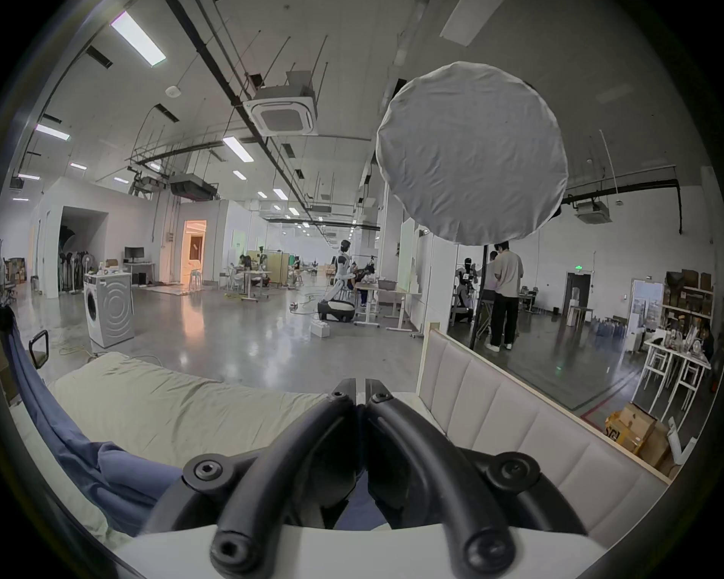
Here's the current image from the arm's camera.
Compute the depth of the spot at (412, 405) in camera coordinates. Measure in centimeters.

88.5cm.

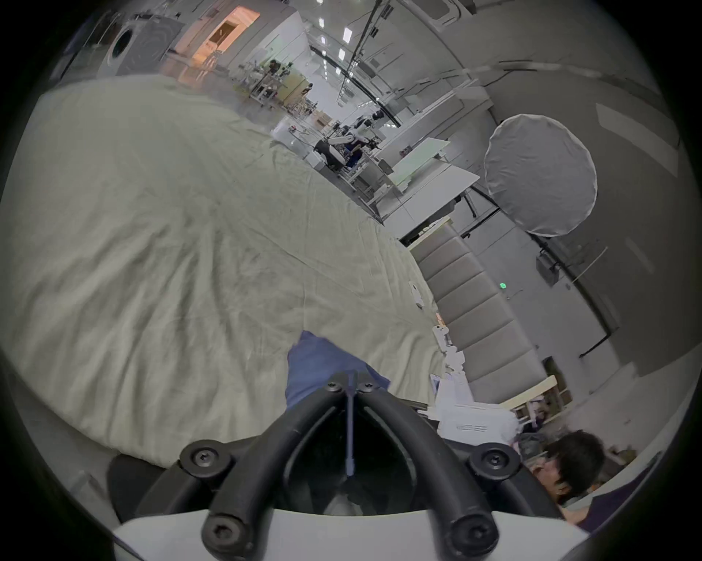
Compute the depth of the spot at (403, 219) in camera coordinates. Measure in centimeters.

328.4cm.

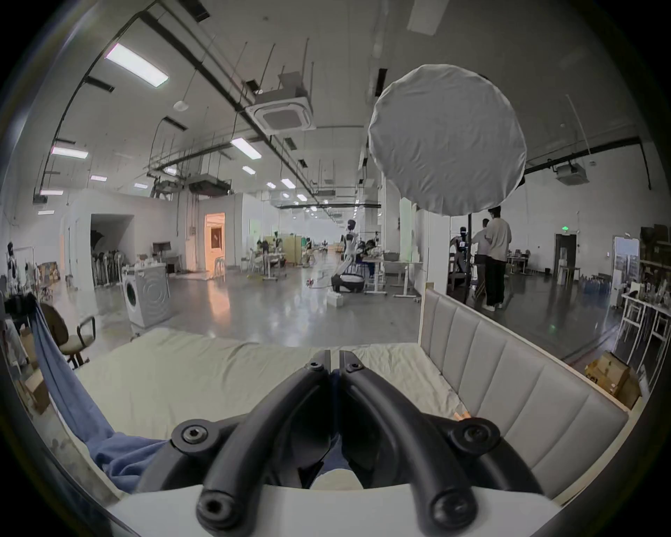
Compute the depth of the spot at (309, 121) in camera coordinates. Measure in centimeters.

288.4cm.

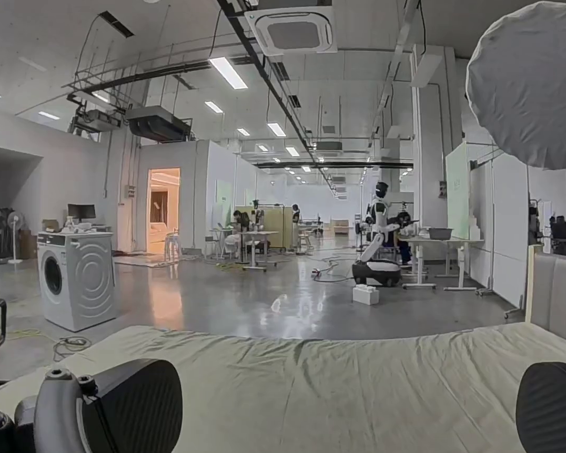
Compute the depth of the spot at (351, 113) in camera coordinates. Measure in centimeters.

792.8cm.

